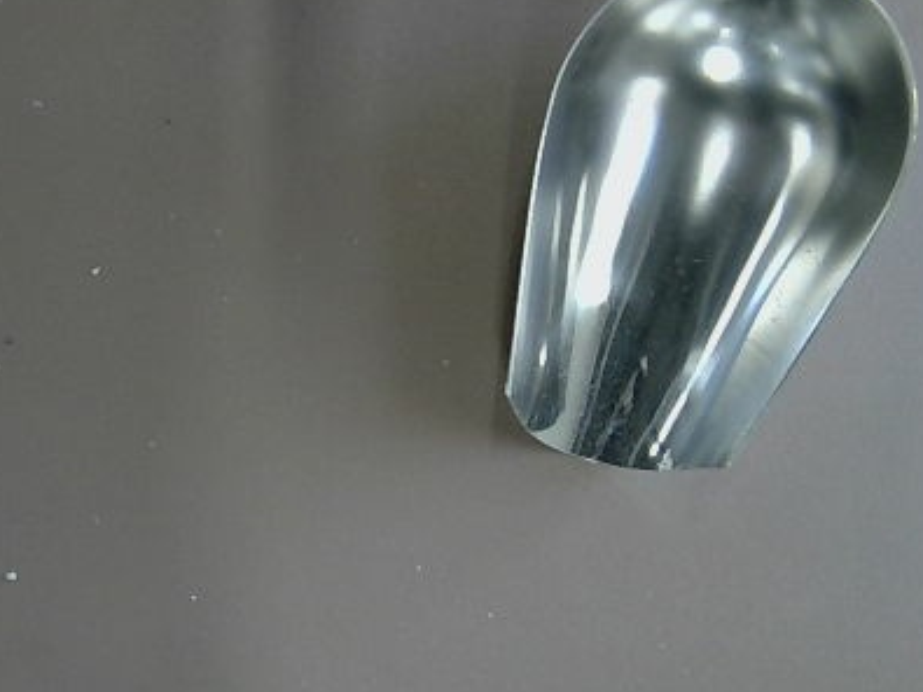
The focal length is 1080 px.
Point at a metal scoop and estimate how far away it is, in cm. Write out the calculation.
Position in the image: (727, 127)
Edge pixels: (556, 82), (889, 193)
Apparent span = sqrt((889 - 556)^2 + (193 - 82)^2) = 351 px
Real span ≈ 9.7 cm
Distance from the camera = focal length * real span / apparent span = 1080 * 9.7 / 351 = 29.8 cm
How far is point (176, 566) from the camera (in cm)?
33.3
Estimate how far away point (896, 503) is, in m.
0.34
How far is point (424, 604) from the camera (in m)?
0.34
